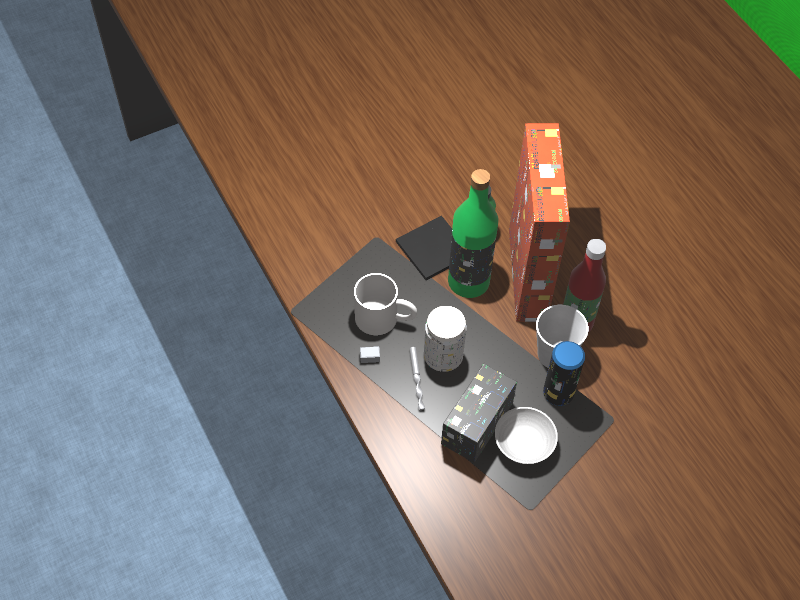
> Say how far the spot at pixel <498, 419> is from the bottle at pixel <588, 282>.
around 27 centimetres
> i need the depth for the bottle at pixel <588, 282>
around 196 centimetres
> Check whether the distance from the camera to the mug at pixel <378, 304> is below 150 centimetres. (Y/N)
N
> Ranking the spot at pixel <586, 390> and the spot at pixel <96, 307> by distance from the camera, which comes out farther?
the spot at pixel <96, 307>
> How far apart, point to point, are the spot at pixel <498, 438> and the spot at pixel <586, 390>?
around 19 centimetres
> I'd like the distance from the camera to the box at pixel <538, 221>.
around 185 centimetres
